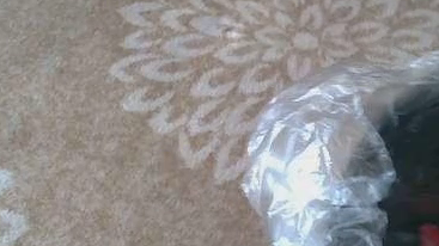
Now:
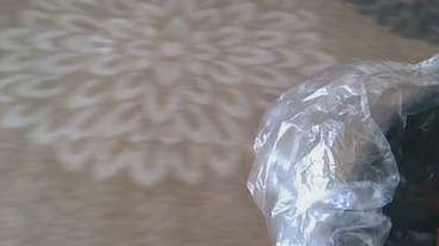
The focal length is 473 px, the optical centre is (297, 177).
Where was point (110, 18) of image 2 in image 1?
[242, 0]
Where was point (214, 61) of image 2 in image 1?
[349, 60]
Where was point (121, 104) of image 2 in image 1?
[246, 98]
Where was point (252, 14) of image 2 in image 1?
[395, 10]
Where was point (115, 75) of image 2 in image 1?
[242, 65]
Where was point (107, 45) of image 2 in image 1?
[236, 30]
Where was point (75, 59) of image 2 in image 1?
[203, 42]
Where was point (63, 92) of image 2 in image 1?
[187, 78]
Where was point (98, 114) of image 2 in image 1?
[221, 106]
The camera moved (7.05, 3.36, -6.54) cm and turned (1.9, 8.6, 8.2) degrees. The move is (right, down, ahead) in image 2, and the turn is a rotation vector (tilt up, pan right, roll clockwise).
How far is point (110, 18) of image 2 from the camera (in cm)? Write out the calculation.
In image 1: (242, 0)
Lens distortion: small
Without the rotation = (242, 0) rotated by (-1.9, -8.6, -8.2) degrees = (145, 27)
Shift in x = 145 − 110 = 35 px
Pixels from centre = 145 − 297 = -152 px
Depth = (focal length × move right − pixels from centre × move ahead) ÷ shift = (473 × 7.05 − (-152) × (-6.54)) ÷ 35 = (3334.65 − 994.08) ÷ 35 = 2340.57 ÷ 35 = 66.9 cm
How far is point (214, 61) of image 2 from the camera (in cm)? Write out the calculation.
In image 1: (349, 60)
Lens distortion: small
Without the rotation = (349, 60) rotated by (-1.9, -8.6, -8.2) degrees = (262, 76)
Shift in x = 262 − 214 = 48 px
Pixels from centre = 262 − 297 = -35 px
Depth = (focal length × move right − pixels from centre × move ahead) ÷ shift = (473 × 7.05 − (-35) × (-6.54)) ÷ 48 = (3334.65 − 228.9) ÷ 48 = 3105.75 ÷ 48 = 64.7 cm
